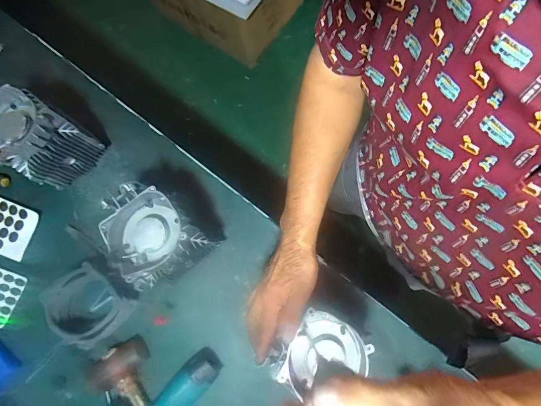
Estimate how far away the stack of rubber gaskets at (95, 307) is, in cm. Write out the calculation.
Opposite edges: (115, 270), (54, 333)
True size ≈ 16.3 cm
Size in the image = √((115 - 54)² + (333 - 270)²) = 88 px
Focal length ≈ 340 px
Depth = focal length · true size / size in the image = 340 · 16.3 / 88 = 63.0 cm
